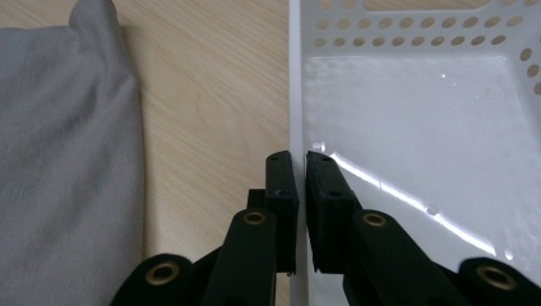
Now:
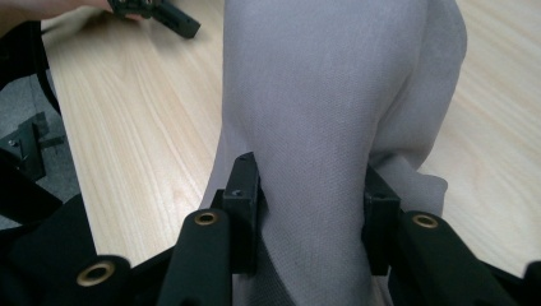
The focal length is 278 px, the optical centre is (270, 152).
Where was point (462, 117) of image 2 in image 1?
[189, 54]
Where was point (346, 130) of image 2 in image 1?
out of view
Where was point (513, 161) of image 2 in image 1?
[227, 80]
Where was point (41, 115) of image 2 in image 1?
out of view
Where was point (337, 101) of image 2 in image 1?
out of view
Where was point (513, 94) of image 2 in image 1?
[229, 27]
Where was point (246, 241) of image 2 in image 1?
on the gripper
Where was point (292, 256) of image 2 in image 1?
out of view
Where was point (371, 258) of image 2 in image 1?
on the gripper
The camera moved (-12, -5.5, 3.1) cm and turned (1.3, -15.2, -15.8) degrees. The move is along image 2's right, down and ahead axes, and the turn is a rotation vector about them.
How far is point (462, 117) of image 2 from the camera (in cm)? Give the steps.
Same point in image 1: (189, 54)
Lens distortion: small
Without the rotation = (189, 54) rotated by (-1.3, 15.2, 15.8) degrees = (292, 56)
Parallax in x = 292 - 462 = -170 px
Pixels from centre = 292 - 270 = 22 px
Depth = (focal length · move right - pixels from centre · move ahead) / parallax = (278 · (-12) - 22 · 3.1) / (-170) = (-3336 - 68.2) / (-170) = -3404.2 / (-170) = 20.0 cm
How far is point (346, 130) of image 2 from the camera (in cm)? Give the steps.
Same point in image 1: out of view, so can't triangulate
Depth by eye ≈ 7.5 cm
